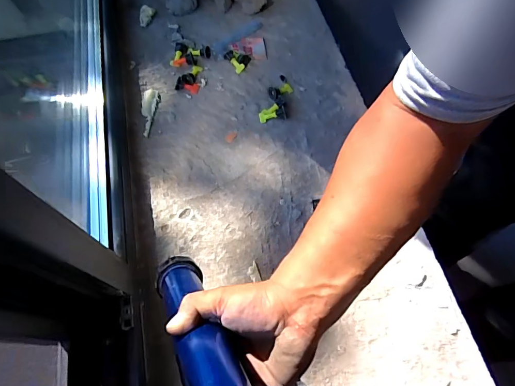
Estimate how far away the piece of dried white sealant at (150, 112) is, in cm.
87.7
